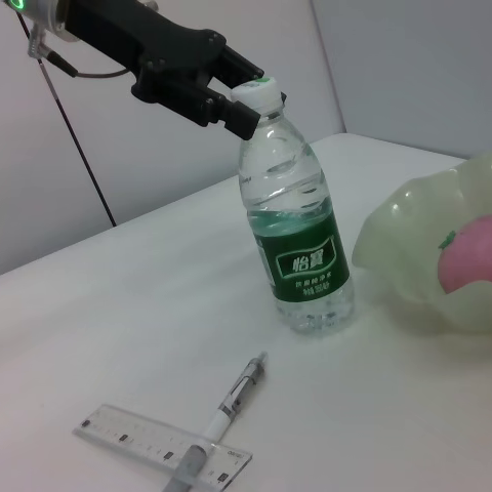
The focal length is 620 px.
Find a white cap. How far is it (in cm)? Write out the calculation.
Location: (255, 92)
Opposite edges: (251, 81), (263, 116)
Span in pixels = √((263 − 251)² + (116 − 81)²) = 37 px
Actual span ≈ 2.3 cm
Distance from the camera = focal length × actual span ÷ span in pixels = 620 × 2.3 ÷ 37 = 38.5 cm
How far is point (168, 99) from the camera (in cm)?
38.6
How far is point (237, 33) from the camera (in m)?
0.81
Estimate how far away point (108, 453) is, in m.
0.40
